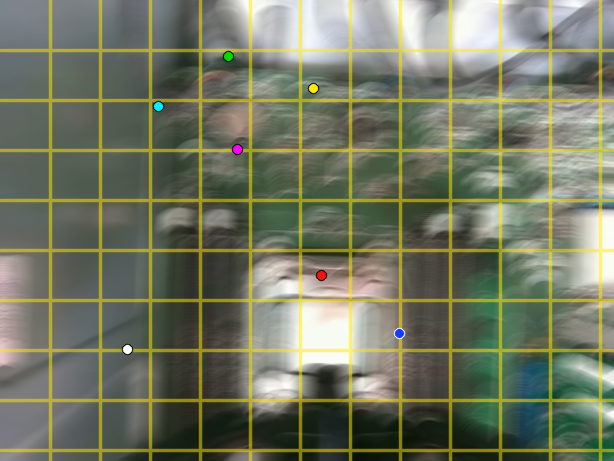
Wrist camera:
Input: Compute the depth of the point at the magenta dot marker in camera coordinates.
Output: Somewhere near 209 mm.
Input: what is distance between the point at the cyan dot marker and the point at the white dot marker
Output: Around 125 mm.
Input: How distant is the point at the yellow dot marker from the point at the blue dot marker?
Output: Estimated: 142 mm.
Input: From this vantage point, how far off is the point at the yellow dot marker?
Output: Its depth is about 211 mm.
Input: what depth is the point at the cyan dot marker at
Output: Roughly 202 mm from the viewpoint.
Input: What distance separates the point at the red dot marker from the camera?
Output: 203 mm, roughly.
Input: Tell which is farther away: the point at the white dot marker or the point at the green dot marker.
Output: The point at the green dot marker is the more distant one.
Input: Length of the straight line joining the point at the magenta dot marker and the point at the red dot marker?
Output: Looks like 83 mm.
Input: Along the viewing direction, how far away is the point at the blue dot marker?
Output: The camera is 207 mm from the point at the blue dot marker.
